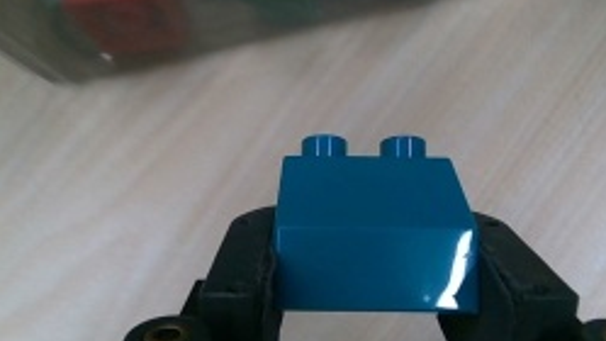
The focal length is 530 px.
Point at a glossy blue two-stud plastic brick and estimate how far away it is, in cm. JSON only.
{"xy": [378, 244], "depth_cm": 8.6}
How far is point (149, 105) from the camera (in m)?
0.197
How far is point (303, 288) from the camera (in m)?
0.089
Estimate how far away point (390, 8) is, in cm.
19.7
